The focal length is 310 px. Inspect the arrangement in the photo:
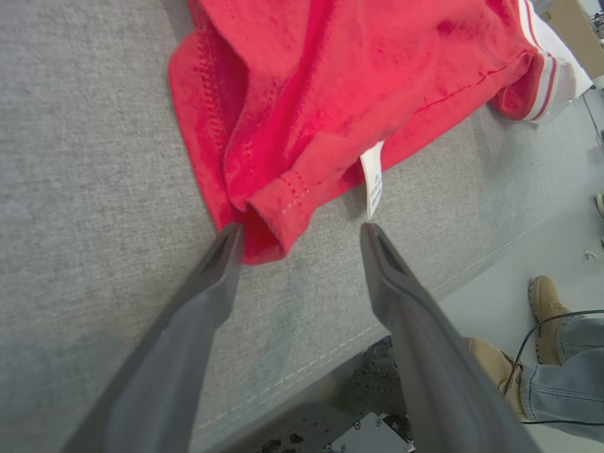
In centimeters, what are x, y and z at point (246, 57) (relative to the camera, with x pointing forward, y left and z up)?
(10.1, 1.9, 5.7)

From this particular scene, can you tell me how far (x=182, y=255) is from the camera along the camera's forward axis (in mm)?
104

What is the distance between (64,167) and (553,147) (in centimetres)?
44.3

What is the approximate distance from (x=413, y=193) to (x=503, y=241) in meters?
0.13

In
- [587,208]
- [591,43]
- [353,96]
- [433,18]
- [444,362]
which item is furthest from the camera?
[591,43]

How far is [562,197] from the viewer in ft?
1.14

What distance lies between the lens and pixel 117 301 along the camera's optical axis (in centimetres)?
9.2

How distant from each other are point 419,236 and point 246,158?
0.384ft

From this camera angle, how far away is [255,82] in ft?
0.34

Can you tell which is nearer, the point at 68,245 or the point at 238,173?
the point at 68,245

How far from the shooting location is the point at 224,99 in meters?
0.11

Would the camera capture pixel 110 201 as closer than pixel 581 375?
Yes

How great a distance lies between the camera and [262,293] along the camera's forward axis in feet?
0.40

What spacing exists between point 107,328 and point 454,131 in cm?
22.6

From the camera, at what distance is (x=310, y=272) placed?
13.5 centimetres

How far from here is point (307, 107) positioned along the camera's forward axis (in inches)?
4.88

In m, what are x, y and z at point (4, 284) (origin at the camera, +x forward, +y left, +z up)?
(0.077, 0.079, -0.016)

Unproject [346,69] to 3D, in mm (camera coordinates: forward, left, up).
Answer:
(142, -21, 74)

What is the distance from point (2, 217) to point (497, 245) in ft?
0.96

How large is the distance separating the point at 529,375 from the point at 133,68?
905 millimetres

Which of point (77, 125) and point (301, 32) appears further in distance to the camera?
point (301, 32)

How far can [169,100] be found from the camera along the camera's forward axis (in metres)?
0.11

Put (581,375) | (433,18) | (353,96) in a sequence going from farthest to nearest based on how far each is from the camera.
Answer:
(581,375), (433,18), (353,96)
